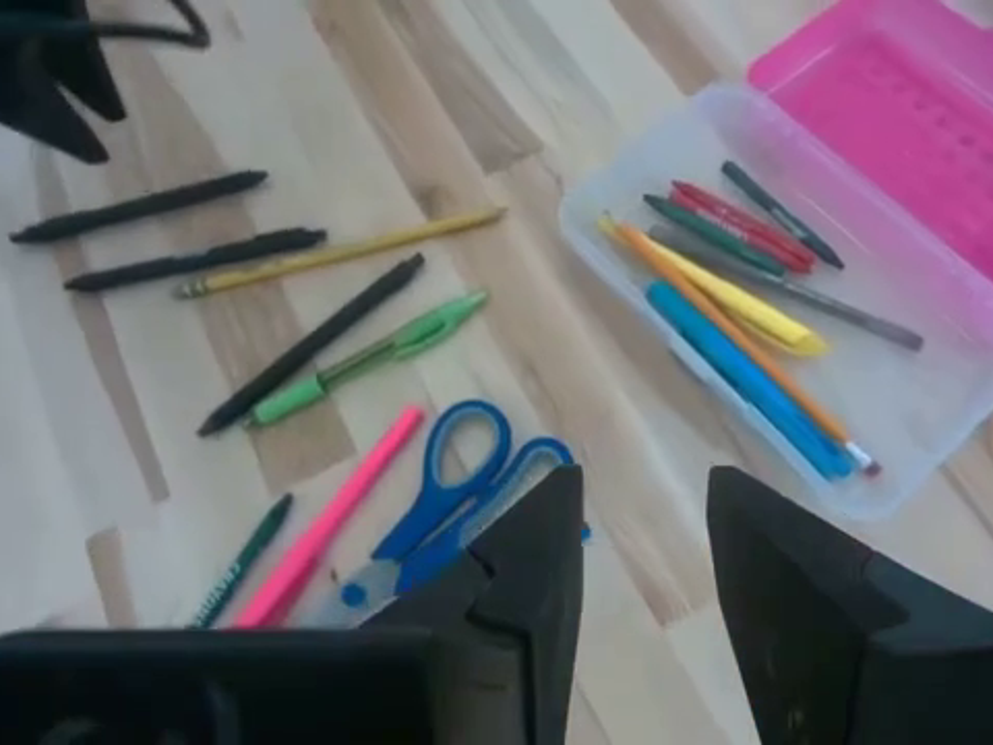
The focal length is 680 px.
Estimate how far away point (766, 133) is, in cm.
36.8
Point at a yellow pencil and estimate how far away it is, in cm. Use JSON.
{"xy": [321, 257], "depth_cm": 37.1}
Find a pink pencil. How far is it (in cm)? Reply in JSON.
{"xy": [272, 603], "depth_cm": 30.3}
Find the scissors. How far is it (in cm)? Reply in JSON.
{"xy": [418, 549], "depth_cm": 31.2}
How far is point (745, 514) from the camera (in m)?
0.086
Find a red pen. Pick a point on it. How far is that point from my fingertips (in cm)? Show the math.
Where the fingertips would meet: at (648, 491), depth ≈ 10.9 cm
Red pen: at (689, 195), depth ≈ 37.6 cm
Forward = object depth - fingertip depth = 37.6 - 10.9 = 26.7 cm
Right of the fingertips ≈ 4.9 cm
Down from the fingertips ≈ -12.0 cm
Straight-line distance = √(forward² + right² + down²) = √(26.7² + 4.9² + (-12.0)²) = 29.7 cm
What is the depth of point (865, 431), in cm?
33.0
